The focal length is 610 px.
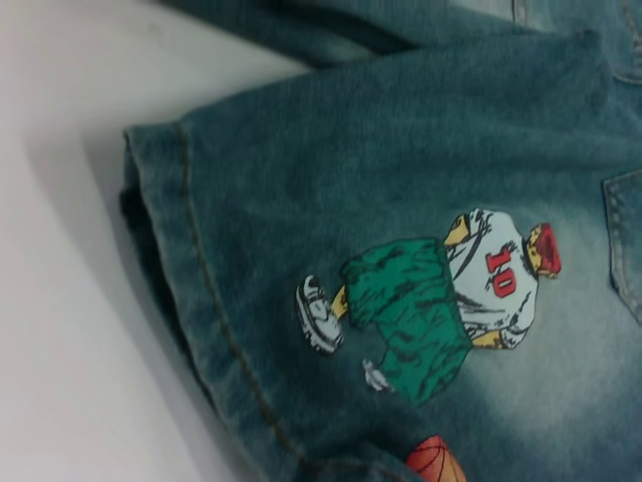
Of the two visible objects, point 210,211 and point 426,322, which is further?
point 426,322

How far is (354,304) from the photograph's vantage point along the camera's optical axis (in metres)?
0.224

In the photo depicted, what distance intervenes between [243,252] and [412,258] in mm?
73

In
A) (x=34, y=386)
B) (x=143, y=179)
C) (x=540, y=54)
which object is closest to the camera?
(x=34, y=386)

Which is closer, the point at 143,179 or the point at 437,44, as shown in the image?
the point at 143,179

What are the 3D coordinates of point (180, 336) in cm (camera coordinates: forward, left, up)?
(18.6, 4.1, -2.8)

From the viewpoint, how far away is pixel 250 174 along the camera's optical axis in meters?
0.211

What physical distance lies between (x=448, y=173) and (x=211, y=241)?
11.5 centimetres

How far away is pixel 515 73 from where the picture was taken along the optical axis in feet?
0.933

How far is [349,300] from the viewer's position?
0.223m

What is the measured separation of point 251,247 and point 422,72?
0.112m

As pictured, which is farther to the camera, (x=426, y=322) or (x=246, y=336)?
(x=426, y=322)

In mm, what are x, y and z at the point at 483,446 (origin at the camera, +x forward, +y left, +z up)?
(247, -68, -81)

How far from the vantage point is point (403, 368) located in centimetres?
23.2

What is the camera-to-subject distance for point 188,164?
0.197m

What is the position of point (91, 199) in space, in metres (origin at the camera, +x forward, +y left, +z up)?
(0.179, 0.065, 0.013)

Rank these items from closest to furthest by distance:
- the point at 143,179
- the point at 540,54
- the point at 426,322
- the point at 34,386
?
the point at 34,386 < the point at 143,179 < the point at 426,322 < the point at 540,54

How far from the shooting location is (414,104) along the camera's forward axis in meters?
0.256

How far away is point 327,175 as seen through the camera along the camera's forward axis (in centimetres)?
22.6

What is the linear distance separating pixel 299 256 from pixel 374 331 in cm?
4.2

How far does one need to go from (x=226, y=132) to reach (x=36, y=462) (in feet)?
0.376

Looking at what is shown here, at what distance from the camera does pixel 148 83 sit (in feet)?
0.652

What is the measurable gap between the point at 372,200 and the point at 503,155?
8.1 centimetres
